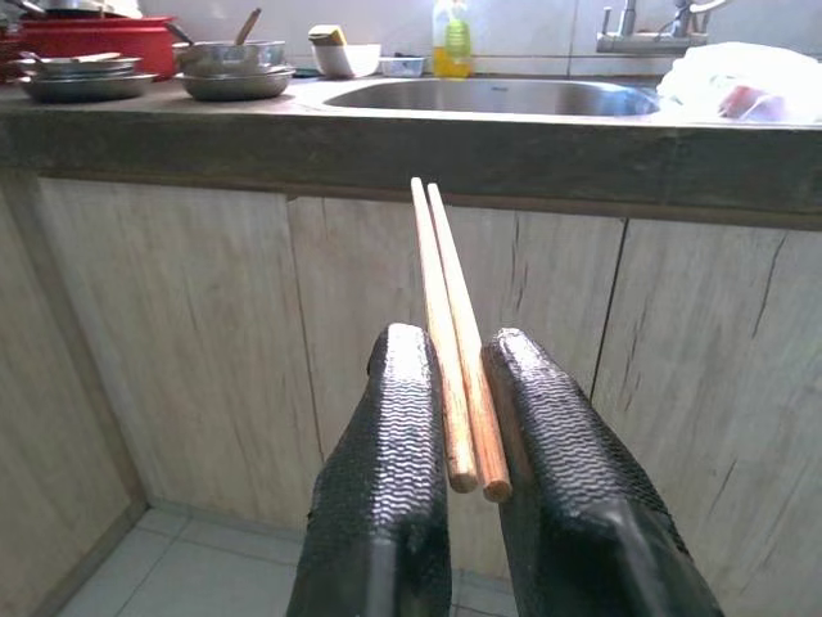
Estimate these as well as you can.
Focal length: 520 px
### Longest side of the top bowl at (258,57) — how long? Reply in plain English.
At its longest, the top bowl at (258,57) measures roughly 132 mm.

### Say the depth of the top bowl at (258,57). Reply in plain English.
In this image, the depth of the top bowl at (258,57) is roughly 672 mm.

